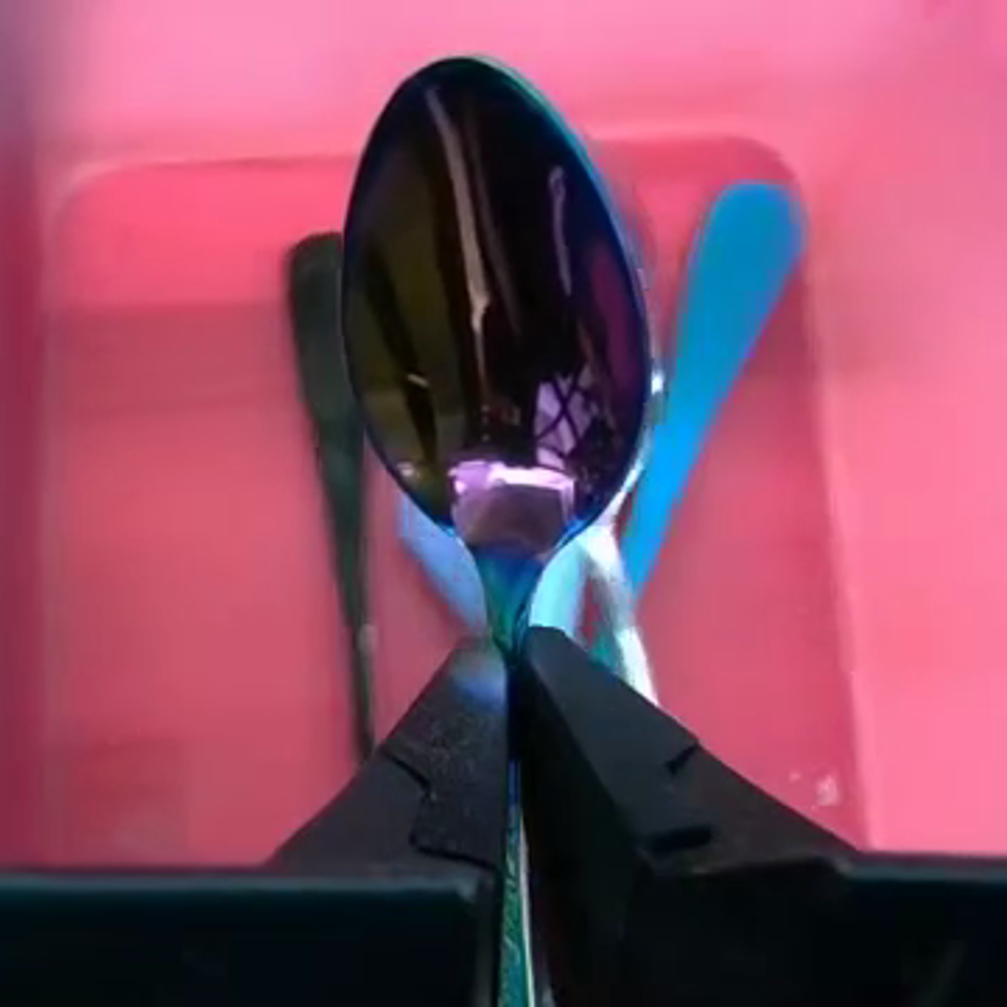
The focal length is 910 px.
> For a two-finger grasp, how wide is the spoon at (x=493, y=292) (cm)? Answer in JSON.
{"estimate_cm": 3.6}
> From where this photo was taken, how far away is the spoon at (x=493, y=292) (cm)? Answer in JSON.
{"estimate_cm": 10.6}
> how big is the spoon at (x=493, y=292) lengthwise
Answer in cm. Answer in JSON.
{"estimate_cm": 5.8}
